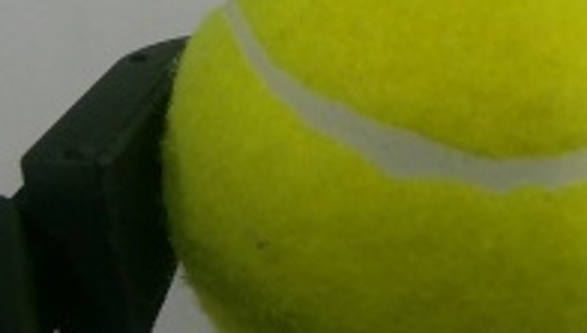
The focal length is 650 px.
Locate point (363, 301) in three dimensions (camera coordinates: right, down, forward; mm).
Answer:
(7, 13, 63)

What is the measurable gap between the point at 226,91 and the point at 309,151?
0.01m

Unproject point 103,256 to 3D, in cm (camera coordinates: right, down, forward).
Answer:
(-2.1, 1.0, 7.7)

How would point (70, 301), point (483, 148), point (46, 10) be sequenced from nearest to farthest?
point (483, 148), point (70, 301), point (46, 10)

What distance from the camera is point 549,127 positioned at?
5.9cm

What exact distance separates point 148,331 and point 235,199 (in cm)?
2.6

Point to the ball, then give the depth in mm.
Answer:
(447, 163), 60 mm

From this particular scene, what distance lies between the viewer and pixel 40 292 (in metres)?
0.07

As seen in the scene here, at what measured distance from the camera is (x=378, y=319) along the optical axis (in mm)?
63

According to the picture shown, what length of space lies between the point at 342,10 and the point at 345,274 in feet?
0.09

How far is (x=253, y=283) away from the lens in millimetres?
69

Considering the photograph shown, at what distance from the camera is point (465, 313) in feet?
0.20

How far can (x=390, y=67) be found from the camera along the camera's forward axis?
0.06 m

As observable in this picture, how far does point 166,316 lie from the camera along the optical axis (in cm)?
18.8

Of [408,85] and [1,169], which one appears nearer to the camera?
[408,85]

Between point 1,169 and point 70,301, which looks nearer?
point 70,301

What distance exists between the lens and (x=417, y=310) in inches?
2.43
